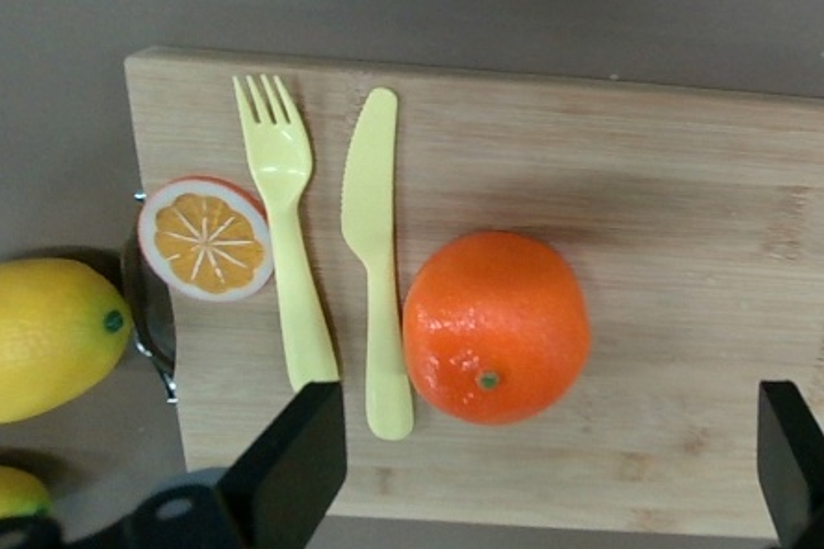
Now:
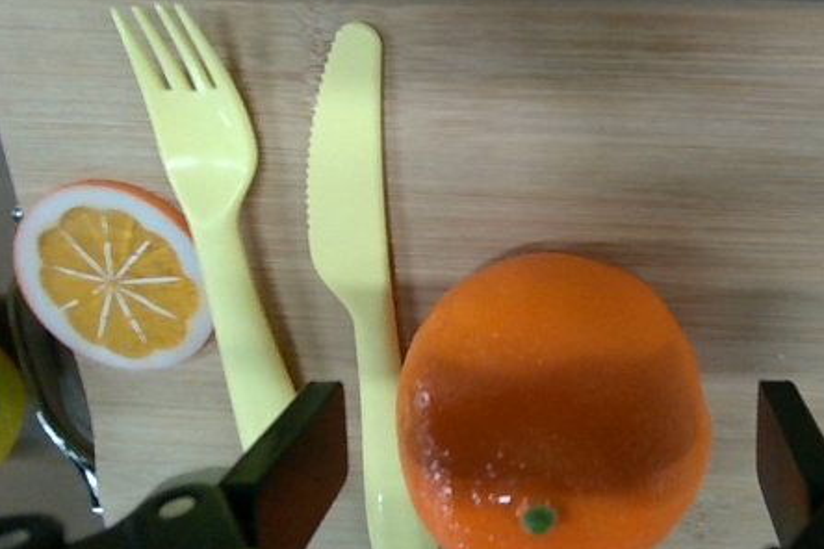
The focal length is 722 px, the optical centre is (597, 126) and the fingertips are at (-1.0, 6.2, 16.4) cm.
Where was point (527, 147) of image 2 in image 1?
[485, 166]
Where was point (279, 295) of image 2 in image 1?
[317, 254]
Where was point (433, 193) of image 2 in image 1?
[424, 192]
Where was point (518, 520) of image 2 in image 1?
[477, 382]
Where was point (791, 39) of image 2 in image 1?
[647, 110]
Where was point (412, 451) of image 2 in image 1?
[413, 343]
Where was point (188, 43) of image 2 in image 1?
[277, 97]
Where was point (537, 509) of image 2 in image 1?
[487, 376]
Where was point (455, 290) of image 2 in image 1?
[439, 252]
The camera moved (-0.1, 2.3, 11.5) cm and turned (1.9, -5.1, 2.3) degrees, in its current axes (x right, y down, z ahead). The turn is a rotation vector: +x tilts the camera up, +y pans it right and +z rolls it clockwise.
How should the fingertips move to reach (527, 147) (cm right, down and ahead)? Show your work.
In image 1: (485, 166)
Lens distortion: small
With the camera's turn undone = (485, 166) rotated by (-1.9, 5.1, -2.3) degrees = (552, 193)
Parallax in y = 193 - 147 = 46 px
Pixels from centre = 193 - 126 = 67 px
Depth = (focal length * move down - pixels from centre * move ahead) / parallax = (722 * 2.3 - 67 * 11.5) / 46 = (1660.6 - 770.5) / 46 = 890.1 / 46 = 19.4 cm
Right of the camera = (x - centre x) * depth / focal length = (527 - 597) * 19.4 / 722 = -1.9 cm
Down from the camera = (y - centre y) * depth / focal length = (147 - 126) * 19.4 / 722 = 0.6 cm
Offset = (right, down, depth) - fingertips = (-1.9, 0.6, 19.4) - (-1.0, 6.2, 16.4) = (-0.9, -5.6, 3.0) cm
Between the fingers? no
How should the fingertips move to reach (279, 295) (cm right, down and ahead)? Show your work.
In image 1: (317, 254)
Lens distortion: small
With the camera's turn undone = (317, 254) rotated by (-1.9, 5.1, -2.3) degrees = (393, 284)
Parallax in x = 393 - 279 = 114 px
Pixels from centre = 393 - 597 = -204 px
Depth = (focal length * move right - pixels from centre * move ahead) / parallax = (722 * (-0.1) - (-204) * 11.5) / 114 = (-72.2 - (-2346)) / 114 = 2273.8 / 114 = 19.9 cm
Right of the camera = (x - centre x) * depth / focal length = (279 - 597) * 19.9 / 722 = -8.8 cm
Down from the camera = (y - centre y) * depth / focal length = (295 - 126) * 19.9 / 722 = 4.7 cm
Offset = (right, down, depth) - fingertips = (-8.8, 4.7, 19.9) - (-1.0, 6.2, 16.4) = (-7.8, -1.5, 3.5) cm
Between the fingers? no
